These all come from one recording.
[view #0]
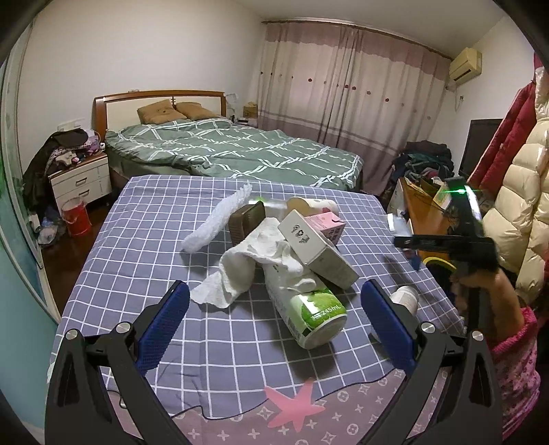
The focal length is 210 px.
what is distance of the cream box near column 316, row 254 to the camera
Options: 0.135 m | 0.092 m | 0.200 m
0.200 m
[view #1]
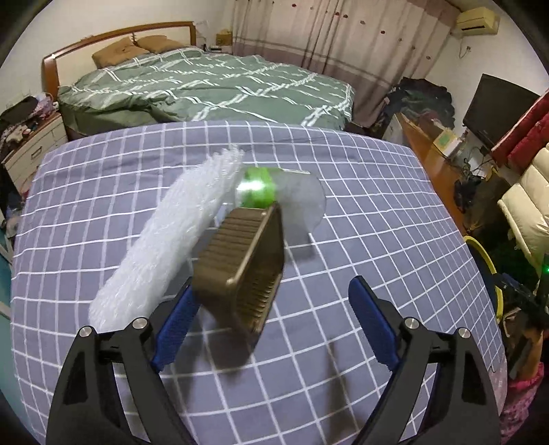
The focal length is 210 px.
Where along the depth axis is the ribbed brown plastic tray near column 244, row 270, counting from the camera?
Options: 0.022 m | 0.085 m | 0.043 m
0.085 m
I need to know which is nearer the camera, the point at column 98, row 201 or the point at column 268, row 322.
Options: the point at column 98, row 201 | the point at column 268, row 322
the point at column 268, row 322
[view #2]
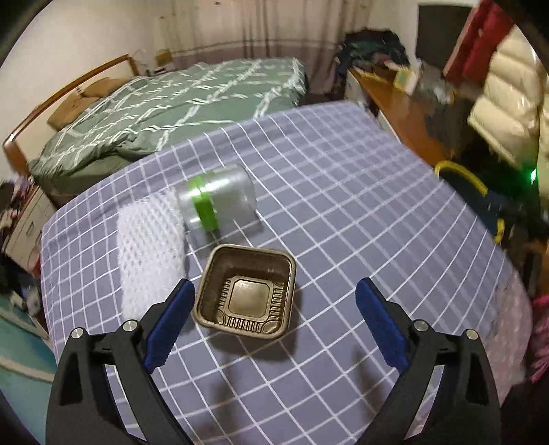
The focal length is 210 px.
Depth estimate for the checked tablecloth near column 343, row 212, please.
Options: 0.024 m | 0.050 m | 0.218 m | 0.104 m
0.218 m
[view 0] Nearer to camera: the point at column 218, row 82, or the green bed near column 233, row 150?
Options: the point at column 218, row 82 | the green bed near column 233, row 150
the green bed near column 233, row 150
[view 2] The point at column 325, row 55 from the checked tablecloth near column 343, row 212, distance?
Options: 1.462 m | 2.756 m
2.756 m
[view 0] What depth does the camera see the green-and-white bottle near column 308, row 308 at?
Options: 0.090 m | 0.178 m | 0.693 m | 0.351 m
0.178 m
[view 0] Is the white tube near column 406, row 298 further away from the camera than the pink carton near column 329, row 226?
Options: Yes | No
No
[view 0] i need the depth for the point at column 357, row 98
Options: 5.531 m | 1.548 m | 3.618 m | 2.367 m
2.367 m
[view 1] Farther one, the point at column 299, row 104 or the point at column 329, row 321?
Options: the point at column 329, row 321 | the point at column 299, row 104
the point at column 299, row 104
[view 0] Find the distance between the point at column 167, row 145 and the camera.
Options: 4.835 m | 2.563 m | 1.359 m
1.359 m
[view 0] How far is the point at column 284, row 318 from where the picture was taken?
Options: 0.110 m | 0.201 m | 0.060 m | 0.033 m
0.201 m
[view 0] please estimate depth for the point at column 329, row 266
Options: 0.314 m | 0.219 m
0.219 m
